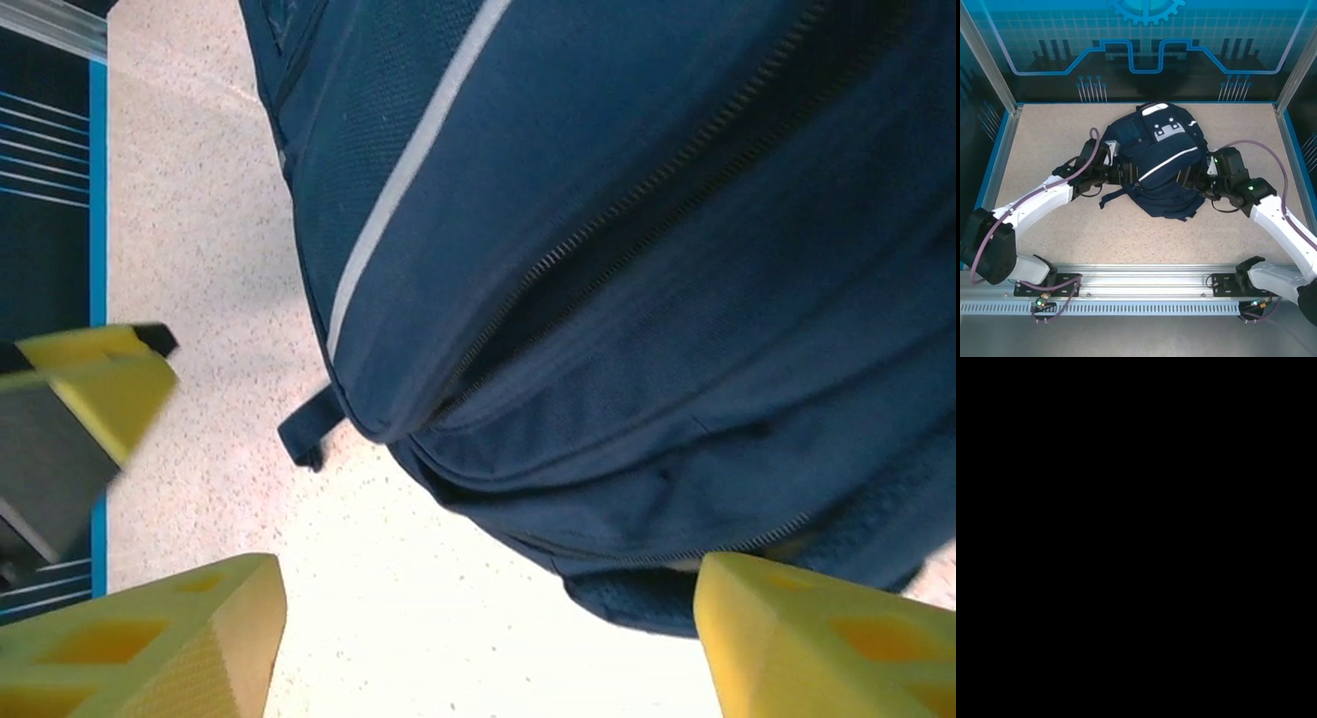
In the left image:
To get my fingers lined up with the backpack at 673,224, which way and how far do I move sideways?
Right: 4.6 centimeters.
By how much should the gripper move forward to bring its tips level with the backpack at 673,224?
7.6 centimeters.
